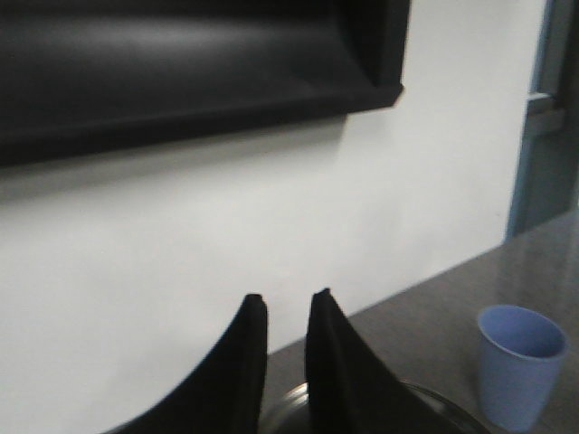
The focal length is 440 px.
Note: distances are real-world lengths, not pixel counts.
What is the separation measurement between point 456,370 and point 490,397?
79 mm

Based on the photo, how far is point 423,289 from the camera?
0.696 meters

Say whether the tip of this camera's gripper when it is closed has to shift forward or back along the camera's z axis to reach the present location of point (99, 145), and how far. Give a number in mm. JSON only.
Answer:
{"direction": "forward", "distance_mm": 192}

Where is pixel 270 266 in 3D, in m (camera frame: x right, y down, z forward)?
(-0.022, 0.079, 0.524)

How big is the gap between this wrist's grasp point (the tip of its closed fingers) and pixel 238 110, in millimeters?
267

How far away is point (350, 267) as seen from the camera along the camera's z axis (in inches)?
23.97

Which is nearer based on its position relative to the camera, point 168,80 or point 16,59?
point 16,59

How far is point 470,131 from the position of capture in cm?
66.0

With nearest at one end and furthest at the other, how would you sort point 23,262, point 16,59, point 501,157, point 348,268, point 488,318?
point 16,59 < point 23,262 < point 488,318 < point 348,268 < point 501,157

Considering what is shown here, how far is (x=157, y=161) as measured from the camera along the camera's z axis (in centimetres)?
40.3

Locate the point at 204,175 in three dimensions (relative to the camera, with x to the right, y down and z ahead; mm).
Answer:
(-83, -23, 434)

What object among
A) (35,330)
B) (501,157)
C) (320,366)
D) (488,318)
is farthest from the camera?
(501,157)

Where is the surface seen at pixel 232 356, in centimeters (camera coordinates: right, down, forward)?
(-1.0, 2.8, 8.0)

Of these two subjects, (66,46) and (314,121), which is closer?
(66,46)

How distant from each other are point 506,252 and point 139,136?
701 mm

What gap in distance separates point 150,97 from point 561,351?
1.435 feet

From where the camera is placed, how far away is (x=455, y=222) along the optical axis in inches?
28.32

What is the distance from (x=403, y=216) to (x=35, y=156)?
48.1 centimetres

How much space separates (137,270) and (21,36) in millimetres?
222

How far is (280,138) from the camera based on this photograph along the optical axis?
47.2 centimetres

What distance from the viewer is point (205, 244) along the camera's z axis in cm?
46.1

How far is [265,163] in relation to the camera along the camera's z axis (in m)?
0.470

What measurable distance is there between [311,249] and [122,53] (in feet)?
1.054

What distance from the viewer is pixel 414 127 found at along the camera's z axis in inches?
23.08

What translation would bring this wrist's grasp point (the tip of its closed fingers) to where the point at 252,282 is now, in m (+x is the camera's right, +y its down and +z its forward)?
(-0.043, 0.064, 0.400)

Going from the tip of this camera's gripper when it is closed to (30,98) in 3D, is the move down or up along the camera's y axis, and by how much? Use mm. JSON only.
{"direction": "up", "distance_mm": 97}

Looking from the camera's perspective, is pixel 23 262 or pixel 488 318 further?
pixel 488 318
